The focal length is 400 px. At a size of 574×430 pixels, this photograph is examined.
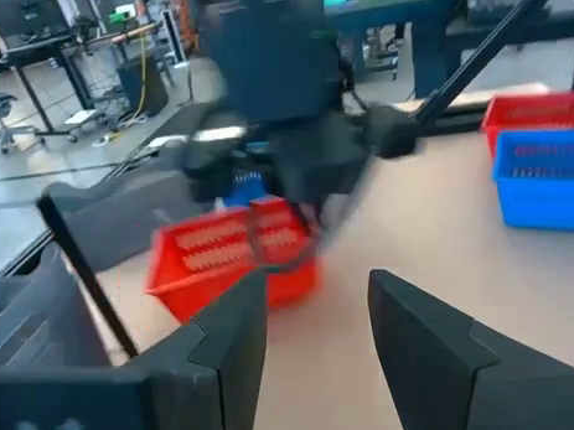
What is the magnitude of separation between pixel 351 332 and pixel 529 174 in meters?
0.28

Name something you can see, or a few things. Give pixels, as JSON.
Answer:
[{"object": "red basket", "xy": [236, 255]}]

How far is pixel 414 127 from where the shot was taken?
317 mm

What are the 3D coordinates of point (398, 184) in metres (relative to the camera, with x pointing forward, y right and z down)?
(0.507, 0.140, -0.039)

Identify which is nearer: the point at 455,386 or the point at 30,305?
the point at 455,386

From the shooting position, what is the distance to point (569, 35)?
86.3 centimetres

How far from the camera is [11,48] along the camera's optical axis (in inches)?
138.64

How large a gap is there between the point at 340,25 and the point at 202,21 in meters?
0.95

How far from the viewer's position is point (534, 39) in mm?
861

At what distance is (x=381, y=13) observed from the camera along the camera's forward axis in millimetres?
986

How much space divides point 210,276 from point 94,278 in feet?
0.29

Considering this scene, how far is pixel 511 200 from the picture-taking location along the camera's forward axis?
370 mm

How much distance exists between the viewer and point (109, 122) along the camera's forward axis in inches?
158.56

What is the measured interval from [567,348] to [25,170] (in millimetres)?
4037

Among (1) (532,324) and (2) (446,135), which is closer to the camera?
(1) (532,324)

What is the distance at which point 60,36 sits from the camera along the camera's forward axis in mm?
3683

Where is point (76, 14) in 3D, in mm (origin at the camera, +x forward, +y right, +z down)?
(3728, -1988, -1893)

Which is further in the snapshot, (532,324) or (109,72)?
(109,72)
